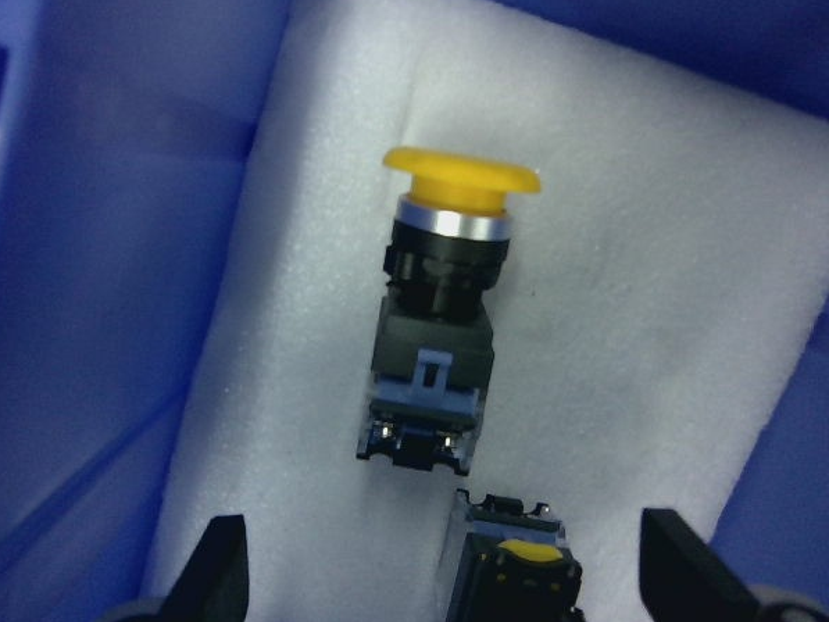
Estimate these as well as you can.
Query: If the yellow-capped button at (460, 183) were nudged slightly to the left from the camera's view, would the yellow-capped button at (460, 183) and the white foam end up closer together or further apart?
Result: further apart
Query: Would taping a card over the right half of the image leave the white foam mostly uncovered?
Result: no
Query: Calling sorted(objects, key=lambda o: o.y) on pixel coordinates with y pointing down, which is last, the white foam or the yellow-capped button at (460, 183)?
Result: the white foam
Query: If I push the blue bin at (104, 86) from its right side, will it move away from the centre or toward the centre of the photo?
Result: away from the centre
